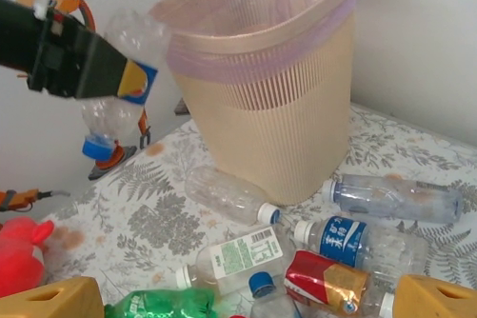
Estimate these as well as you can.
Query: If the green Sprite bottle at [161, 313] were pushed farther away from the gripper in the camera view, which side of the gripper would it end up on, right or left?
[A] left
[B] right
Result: A
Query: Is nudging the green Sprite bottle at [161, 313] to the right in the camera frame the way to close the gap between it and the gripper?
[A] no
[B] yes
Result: B
